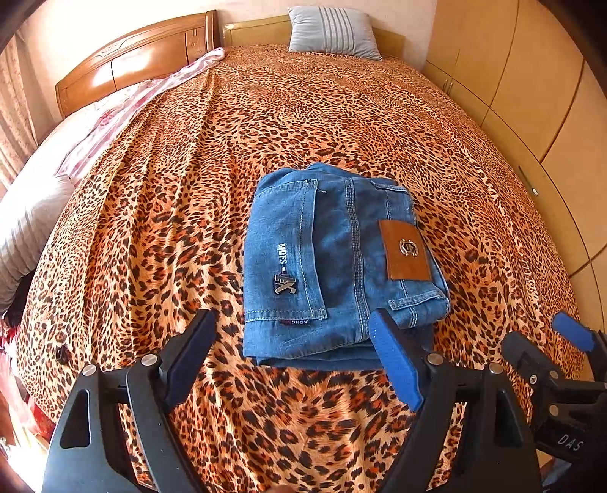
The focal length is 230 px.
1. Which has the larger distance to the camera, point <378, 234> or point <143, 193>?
point <143, 193>
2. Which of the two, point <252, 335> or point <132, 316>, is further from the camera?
point <132, 316>
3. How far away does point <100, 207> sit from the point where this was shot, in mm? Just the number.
327
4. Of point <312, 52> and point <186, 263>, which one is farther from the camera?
point <312, 52>
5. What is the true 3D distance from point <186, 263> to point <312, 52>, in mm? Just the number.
1296
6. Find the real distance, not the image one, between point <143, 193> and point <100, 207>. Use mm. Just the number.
105
